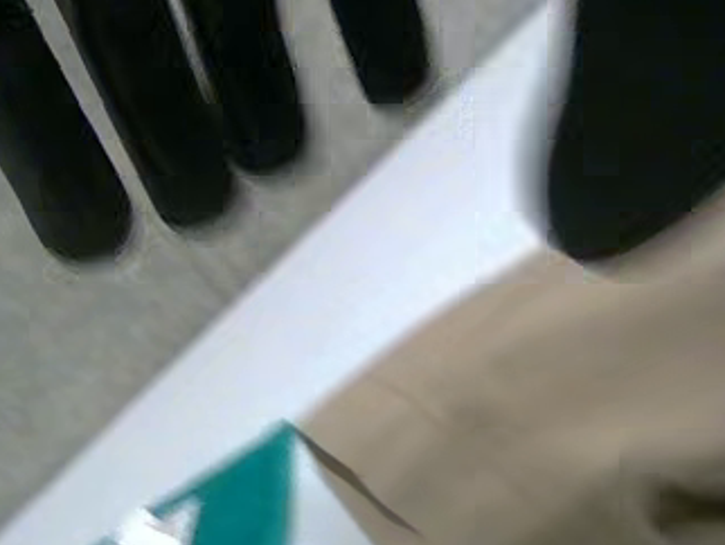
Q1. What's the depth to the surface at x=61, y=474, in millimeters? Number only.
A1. 570

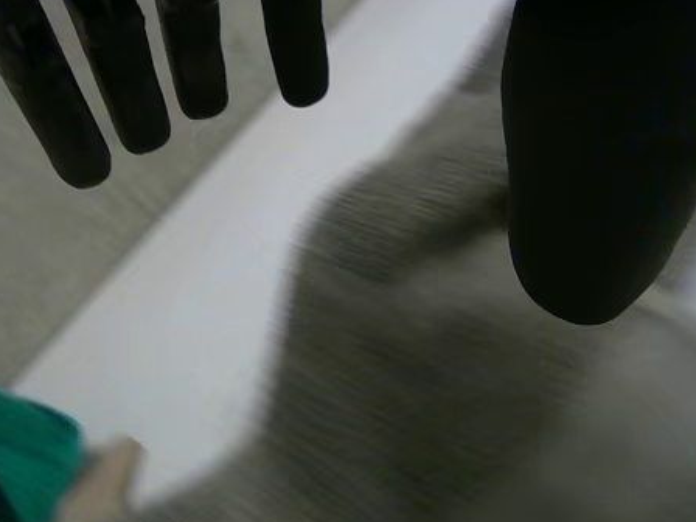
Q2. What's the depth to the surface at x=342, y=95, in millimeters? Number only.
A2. 579

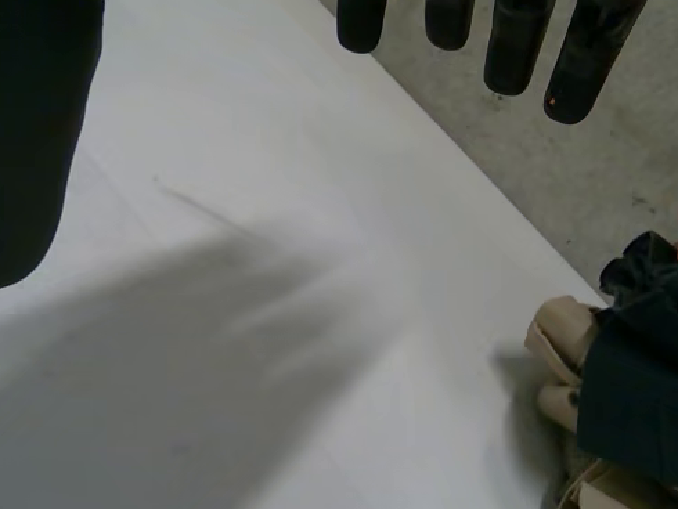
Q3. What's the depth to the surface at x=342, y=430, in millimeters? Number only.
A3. 220

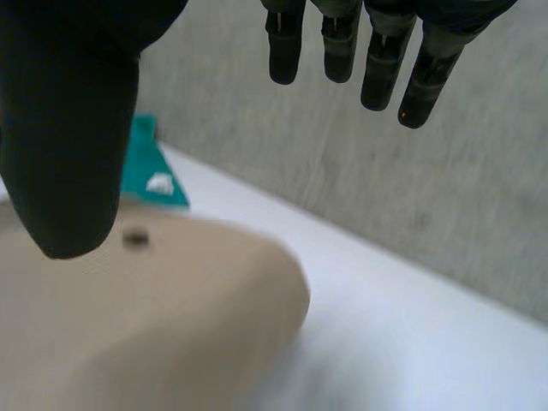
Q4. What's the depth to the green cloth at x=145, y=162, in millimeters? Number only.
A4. 602

